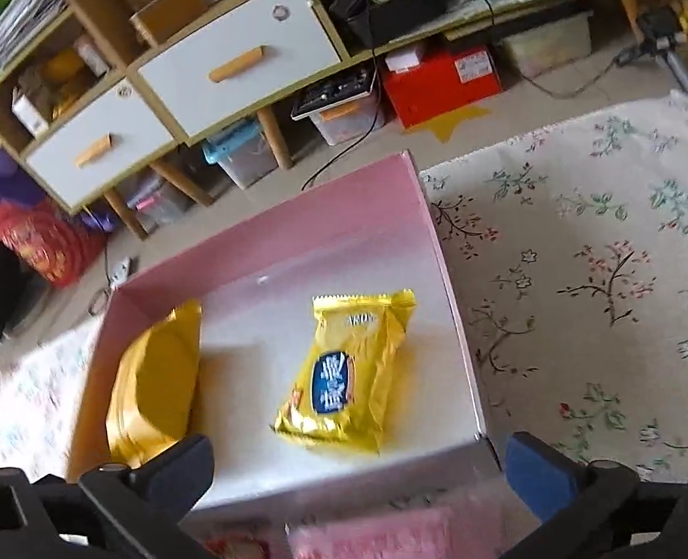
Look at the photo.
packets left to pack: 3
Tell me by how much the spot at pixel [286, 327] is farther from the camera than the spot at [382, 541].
around 13.7 cm

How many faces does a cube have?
A cube has six faces.

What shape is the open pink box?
The open pink box is rectangular.

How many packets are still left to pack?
There are 3 packets left to pack.

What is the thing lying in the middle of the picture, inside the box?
It is a shiny yellow snack packet with a blue label.

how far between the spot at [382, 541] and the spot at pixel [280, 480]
around 8.0 cm

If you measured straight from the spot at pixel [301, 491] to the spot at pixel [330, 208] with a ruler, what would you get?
around 19.3 cm

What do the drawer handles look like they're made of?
The drawer handles seem to be made of wood.

